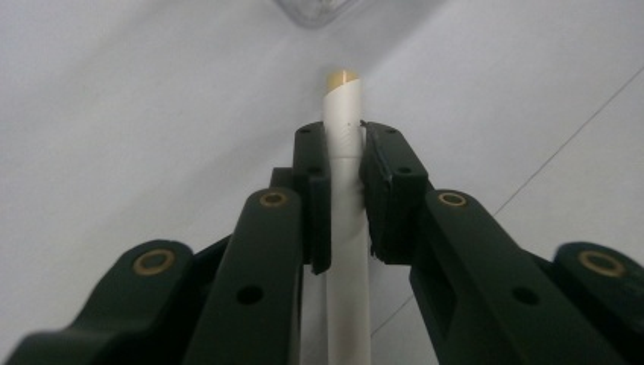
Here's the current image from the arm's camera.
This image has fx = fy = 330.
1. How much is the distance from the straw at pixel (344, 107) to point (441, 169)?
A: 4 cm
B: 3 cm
A: 4 cm
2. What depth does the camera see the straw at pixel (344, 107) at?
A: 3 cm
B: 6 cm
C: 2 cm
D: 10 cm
D: 10 cm
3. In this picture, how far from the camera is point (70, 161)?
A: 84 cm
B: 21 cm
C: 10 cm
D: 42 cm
C: 10 cm
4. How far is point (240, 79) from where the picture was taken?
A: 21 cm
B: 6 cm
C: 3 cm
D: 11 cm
D: 11 cm
